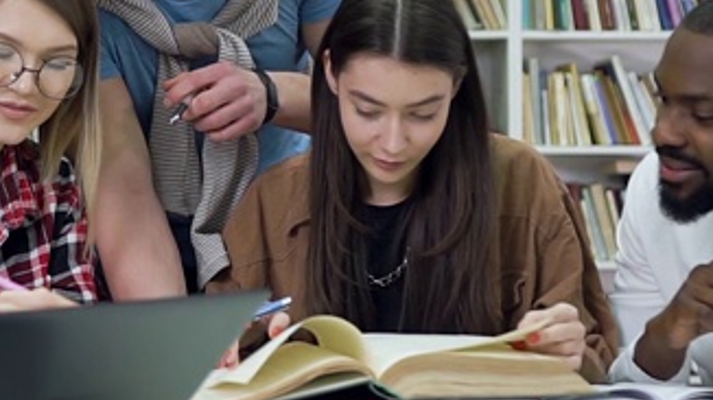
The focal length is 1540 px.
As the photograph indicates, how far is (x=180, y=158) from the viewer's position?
2170mm

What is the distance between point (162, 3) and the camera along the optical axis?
2.12m

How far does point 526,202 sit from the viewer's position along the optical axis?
2.05 m

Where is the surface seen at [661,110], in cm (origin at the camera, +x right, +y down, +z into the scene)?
(37, -11, 191)

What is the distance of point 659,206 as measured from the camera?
2035 millimetres

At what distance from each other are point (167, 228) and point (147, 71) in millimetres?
236

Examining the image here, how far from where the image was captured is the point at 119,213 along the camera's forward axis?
205 centimetres

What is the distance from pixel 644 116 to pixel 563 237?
8.97 feet

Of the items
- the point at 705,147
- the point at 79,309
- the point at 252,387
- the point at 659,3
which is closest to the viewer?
the point at 79,309

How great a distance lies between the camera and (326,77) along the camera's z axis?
2079mm

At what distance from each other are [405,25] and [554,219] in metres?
0.32

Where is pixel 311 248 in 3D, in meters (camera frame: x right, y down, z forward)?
(-0.06, 0.06, 2.00)

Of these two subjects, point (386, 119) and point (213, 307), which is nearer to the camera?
point (213, 307)

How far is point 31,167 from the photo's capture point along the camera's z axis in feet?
6.21

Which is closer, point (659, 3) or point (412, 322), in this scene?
point (412, 322)

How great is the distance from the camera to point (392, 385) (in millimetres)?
1457

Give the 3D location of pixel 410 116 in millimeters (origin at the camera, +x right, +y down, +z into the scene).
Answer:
(68, -106, 1972)

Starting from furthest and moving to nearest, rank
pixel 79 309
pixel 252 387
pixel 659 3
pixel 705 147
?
1. pixel 659 3
2. pixel 705 147
3. pixel 252 387
4. pixel 79 309

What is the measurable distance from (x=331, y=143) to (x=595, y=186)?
272 cm

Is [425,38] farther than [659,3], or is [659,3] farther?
[659,3]

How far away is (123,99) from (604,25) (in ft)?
9.00

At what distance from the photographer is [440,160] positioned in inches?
80.4

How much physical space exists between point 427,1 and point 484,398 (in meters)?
0.70
